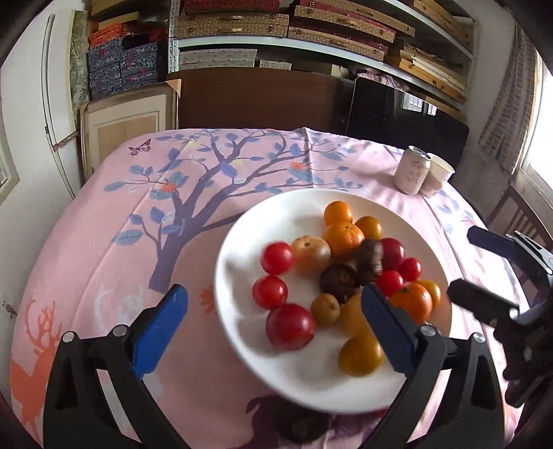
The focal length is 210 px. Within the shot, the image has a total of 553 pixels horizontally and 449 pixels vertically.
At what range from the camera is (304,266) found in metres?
0.195

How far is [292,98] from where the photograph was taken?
0.915 meters

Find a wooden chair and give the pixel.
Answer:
(518, 214)

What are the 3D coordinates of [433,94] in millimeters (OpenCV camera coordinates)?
(1038, -866, 881)

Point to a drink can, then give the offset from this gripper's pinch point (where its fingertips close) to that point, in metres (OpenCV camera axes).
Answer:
(413, 173), offset (0.272, -0.141, 0.210)

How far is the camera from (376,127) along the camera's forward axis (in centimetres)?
94.4

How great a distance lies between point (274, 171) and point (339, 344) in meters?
0.291

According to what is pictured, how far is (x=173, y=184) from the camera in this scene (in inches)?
12.06

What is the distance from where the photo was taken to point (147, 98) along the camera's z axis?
773 mm

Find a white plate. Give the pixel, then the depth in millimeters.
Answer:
(242, 249), 207 millimeters

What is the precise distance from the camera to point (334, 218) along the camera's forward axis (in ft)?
0.795

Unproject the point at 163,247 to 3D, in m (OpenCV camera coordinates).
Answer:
(-0.126, 0.023, 0.221)

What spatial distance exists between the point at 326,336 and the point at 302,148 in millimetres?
375

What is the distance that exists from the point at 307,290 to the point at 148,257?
0.578 ft

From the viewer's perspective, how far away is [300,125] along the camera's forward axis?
3.310 feet

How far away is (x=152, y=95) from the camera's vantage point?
30.44 inches

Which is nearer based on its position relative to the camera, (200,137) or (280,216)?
(280,216)

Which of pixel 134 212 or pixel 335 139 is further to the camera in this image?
pixel 335 139

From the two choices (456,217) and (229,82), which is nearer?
(456,217)

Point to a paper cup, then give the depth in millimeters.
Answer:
(437,174), 334 millimeters

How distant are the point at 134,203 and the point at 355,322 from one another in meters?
0.314
